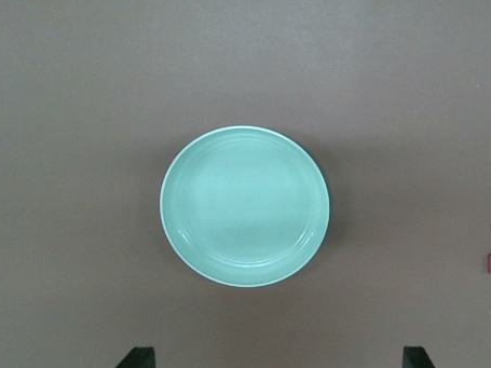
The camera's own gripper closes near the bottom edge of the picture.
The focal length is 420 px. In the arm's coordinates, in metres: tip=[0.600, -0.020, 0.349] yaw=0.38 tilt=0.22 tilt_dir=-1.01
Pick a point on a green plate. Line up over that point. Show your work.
Green plate: at (244, 199)
Spot straight below the gripper: (285, 163)
Gap right in the image ≈ -0.051 m
Gap up in the image ≈ -0.042 m
Image right, in the arm's axes = (cos(yaw), sin(yaw)) = (cos(0.38), sin(0.38)) = (0.929, 0.371)
Image up, in the arm's axes = (-sin(yaw), cos(yaw)) = (-0.371, 0.929)
Move = gap right × image right + gap up × image up = -0.051 × (0.929, 0.371) + (-0.042) × (-0.371, 0.929) = (-0.032, -0.058) m
New position = tip + move = (0.600, -0.020) + (-0.032, -0.058) = (0.568, -0.078) m
Distance to move = √((-0.032)² + (-0.058)²) = 0.066 m
Lined up before moving (within 0.02 m)? 0.066 ≥ 0.02, so no
